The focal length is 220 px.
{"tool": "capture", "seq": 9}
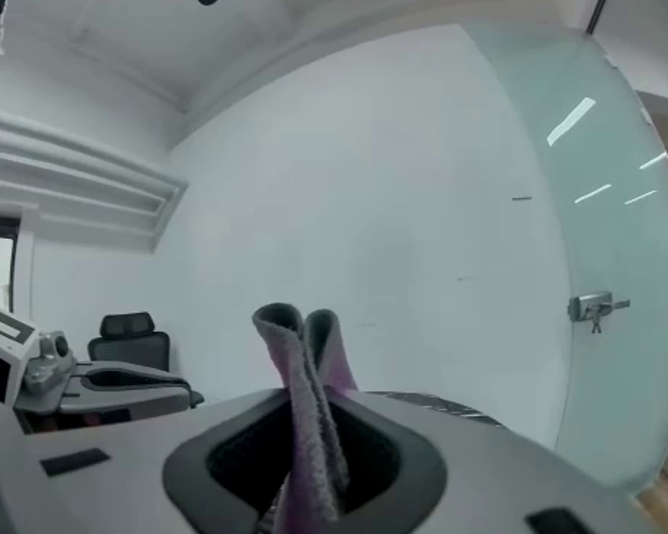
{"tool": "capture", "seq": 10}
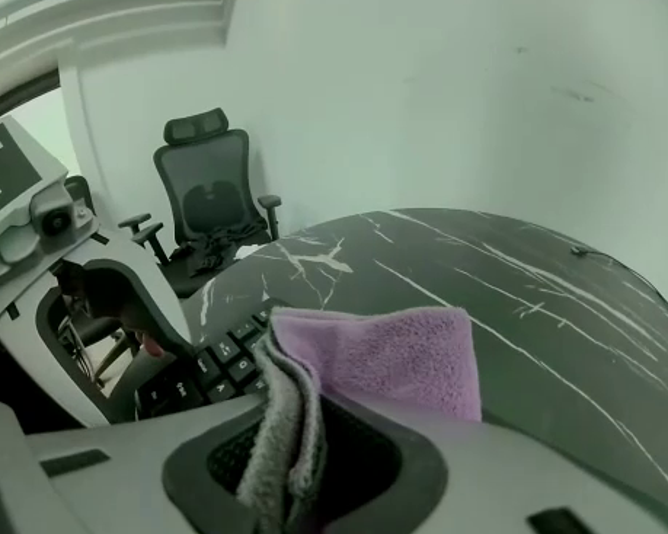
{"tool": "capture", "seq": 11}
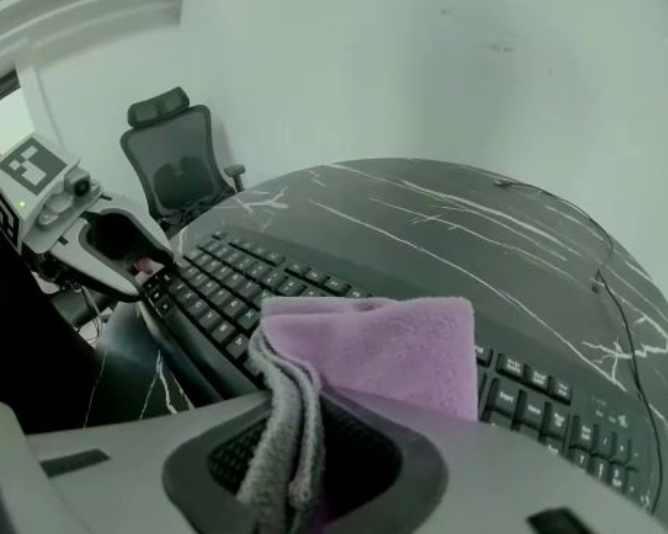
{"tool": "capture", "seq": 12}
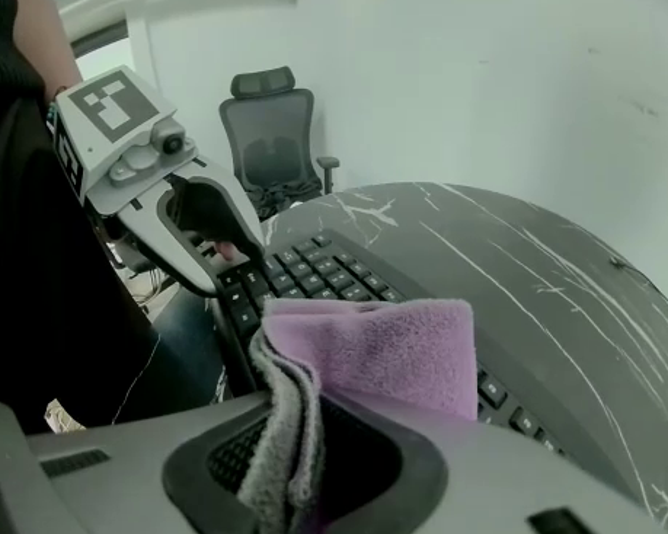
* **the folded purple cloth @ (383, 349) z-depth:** 0.107 m
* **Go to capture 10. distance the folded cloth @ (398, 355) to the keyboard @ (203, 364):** 0.126 m
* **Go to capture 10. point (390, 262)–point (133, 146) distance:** 1.634 m
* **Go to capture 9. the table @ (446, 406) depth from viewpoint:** 0.621 m
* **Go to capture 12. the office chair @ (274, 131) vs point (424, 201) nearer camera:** point (424, 201)
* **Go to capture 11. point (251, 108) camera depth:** 0.881 m
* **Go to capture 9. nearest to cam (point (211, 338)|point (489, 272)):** point (489, 272)
